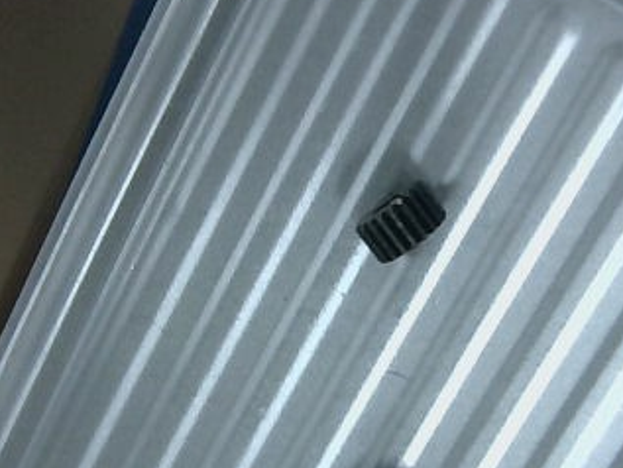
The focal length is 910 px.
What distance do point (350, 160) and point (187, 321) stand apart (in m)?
0.06

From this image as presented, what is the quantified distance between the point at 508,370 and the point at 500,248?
0.109ft

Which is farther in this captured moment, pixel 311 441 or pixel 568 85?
pixel 311 441

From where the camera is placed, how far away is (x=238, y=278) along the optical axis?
0.812 ft

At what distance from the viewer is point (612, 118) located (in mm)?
226

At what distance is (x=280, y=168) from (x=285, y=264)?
2.5 cm

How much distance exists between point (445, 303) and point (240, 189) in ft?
0.20

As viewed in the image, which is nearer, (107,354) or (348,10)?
(348,10)

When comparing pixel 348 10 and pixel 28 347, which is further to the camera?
pixel 28 347

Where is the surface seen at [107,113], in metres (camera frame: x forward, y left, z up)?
(0.242, 0.052, 0.031)

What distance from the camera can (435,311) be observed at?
9.46 inches

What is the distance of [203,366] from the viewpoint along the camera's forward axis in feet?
0.83

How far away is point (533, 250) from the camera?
234mm

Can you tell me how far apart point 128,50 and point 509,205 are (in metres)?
0.11

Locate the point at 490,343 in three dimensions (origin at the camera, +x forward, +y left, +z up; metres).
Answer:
(0.239, -0.047, -0.029)

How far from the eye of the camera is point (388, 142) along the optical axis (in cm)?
23.6

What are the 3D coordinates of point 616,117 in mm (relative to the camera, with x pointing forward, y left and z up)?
(226, -76, 30)

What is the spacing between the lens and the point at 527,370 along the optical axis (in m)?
0.24

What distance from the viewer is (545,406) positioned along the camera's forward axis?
0.785 ft

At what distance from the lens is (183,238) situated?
9.78 inches
